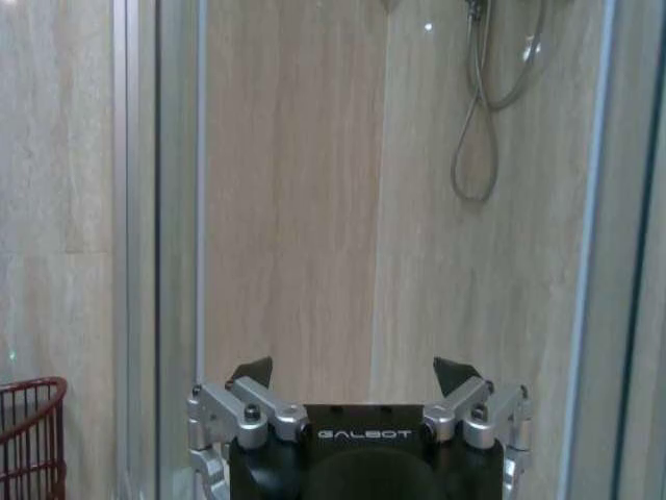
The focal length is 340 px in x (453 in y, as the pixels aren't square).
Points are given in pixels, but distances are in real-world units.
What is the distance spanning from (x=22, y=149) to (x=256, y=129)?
1.668 ft

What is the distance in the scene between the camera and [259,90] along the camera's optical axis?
96.3 centimetres

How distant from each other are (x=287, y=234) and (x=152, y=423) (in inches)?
23.54

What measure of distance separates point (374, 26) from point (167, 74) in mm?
911

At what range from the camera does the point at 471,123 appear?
96.5 cm

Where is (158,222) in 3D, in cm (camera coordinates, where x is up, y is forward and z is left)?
(3.6, 49.5, 26.0)

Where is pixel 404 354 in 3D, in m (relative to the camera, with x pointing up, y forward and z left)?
(-0.249, 1.129, -0.229)

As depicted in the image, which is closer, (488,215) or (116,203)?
(116,203)

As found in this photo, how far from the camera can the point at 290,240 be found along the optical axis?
1057mm

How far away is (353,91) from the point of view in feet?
3.800

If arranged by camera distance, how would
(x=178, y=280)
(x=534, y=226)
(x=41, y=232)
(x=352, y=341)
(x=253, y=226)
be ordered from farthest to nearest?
(x=352, y=341) > (x=253, y=226) > (x=534, y=226) > (x=41, y=232) > (x=178, y=280)

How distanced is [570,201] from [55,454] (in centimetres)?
119.4

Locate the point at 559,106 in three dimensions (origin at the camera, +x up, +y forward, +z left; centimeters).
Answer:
(26.5, 80.0, -53.3)

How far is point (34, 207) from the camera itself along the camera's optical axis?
699mm

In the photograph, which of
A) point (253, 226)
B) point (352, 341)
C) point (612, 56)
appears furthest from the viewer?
point (352, 341)

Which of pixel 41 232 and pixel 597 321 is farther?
pixel 41 232

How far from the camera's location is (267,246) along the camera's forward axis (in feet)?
3.323

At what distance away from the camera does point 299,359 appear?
1.103 m

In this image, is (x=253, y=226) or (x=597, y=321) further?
(x=253, y=226)

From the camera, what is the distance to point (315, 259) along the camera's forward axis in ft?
3.661

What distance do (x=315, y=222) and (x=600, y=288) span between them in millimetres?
808

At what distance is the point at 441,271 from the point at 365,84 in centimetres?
55.5

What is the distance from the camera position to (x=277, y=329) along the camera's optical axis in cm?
105.0
